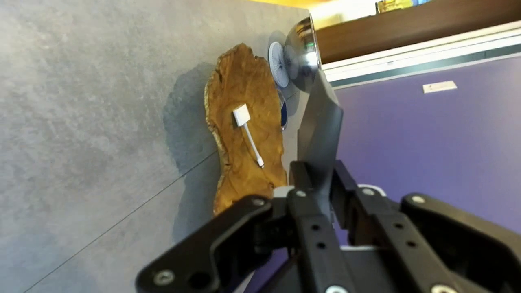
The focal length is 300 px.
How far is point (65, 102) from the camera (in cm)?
24.8
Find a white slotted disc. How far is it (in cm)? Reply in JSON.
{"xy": [275, 52], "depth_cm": 66.2}
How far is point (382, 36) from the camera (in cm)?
319.9
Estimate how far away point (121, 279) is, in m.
0.278
